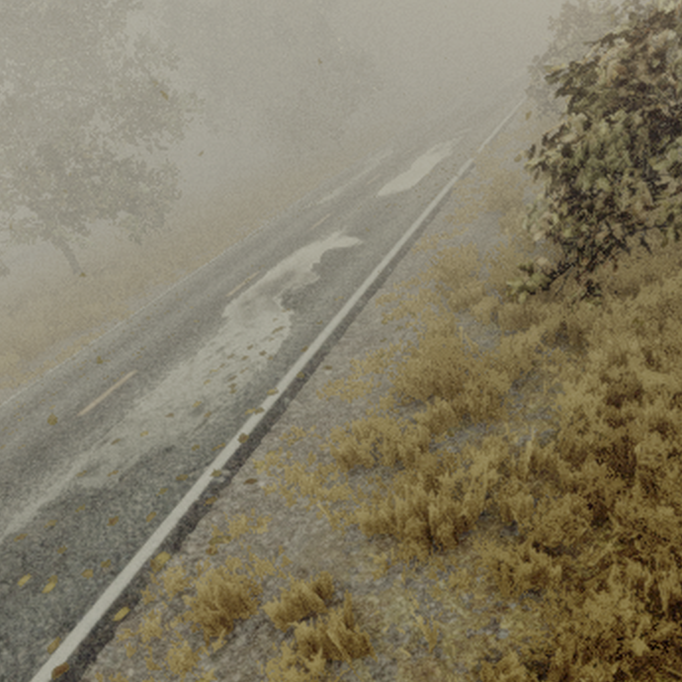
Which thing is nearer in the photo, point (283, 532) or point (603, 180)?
point (283, 532)

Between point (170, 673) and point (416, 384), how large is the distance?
155 inches

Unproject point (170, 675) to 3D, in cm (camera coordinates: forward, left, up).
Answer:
(444, 129, -253)

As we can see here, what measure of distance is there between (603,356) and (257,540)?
3983 mm

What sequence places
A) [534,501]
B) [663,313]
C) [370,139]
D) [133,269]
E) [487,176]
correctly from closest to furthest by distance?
[534,501] < [663,313] < [487,176] < [133,269] < [370,139]

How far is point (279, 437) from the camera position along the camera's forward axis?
290 inches

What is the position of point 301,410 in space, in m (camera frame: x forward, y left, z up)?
(8.03, 0.51, -0.92)

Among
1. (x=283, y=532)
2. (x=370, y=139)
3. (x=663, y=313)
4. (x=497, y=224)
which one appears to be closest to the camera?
(x=283, y=532)

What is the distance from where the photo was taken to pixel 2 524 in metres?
7.21

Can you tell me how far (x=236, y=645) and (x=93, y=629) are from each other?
140 centimetres

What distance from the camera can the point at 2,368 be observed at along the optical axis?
1600 cm

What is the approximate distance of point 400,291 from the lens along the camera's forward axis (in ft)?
37.1

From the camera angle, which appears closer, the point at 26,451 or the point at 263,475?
the point at 263,475

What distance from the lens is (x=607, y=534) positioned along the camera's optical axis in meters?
4.63

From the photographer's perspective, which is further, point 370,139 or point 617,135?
point 370,139

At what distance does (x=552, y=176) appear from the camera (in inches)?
321

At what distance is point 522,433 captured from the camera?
236 inches

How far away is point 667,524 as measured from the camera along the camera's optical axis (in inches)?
153

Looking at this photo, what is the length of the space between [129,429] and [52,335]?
10.1 m

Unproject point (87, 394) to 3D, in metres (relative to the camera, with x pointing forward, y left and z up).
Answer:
(10.92, 4.38, -0.98)

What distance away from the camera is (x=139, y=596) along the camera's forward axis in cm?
539

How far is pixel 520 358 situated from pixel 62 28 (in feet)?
71.1

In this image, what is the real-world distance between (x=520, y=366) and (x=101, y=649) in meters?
4.93
